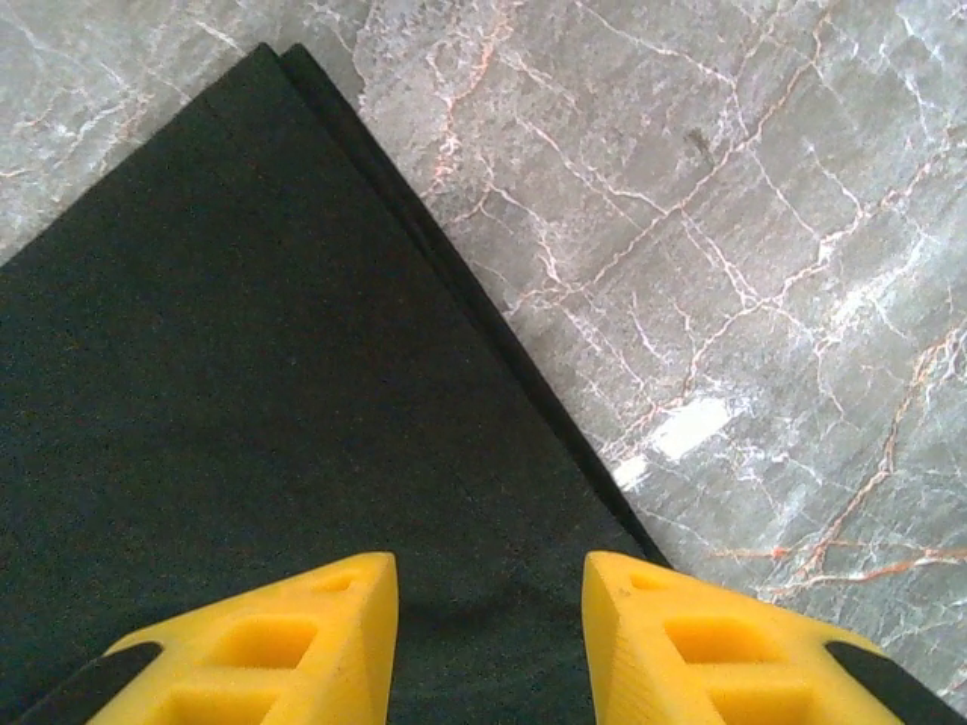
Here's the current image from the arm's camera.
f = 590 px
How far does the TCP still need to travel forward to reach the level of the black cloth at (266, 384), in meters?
0.048 meters

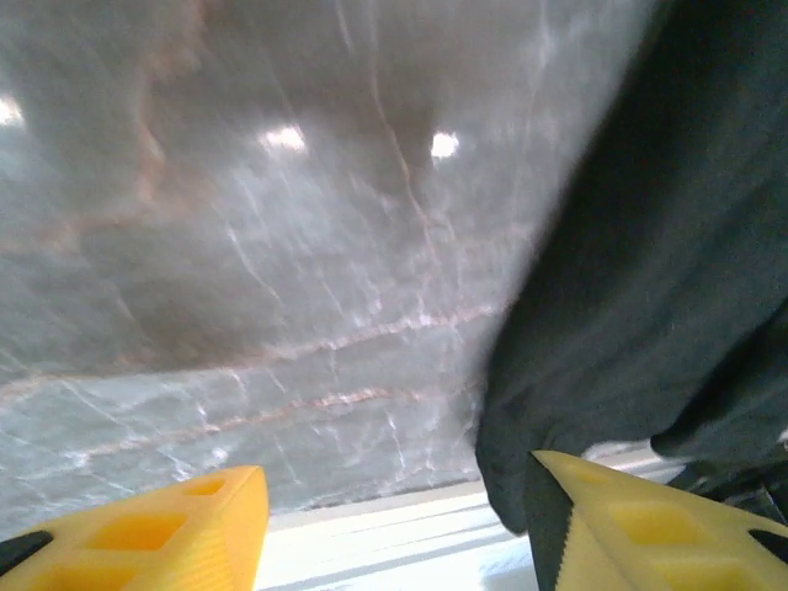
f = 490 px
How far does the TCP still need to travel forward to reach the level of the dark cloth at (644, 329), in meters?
0.050 meters

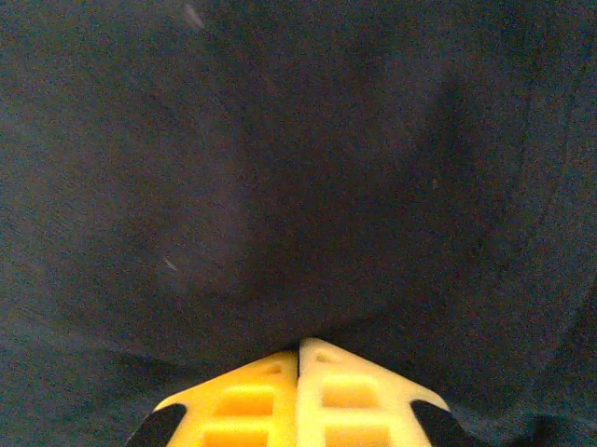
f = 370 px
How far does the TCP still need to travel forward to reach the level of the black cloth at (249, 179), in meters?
0.010 meters

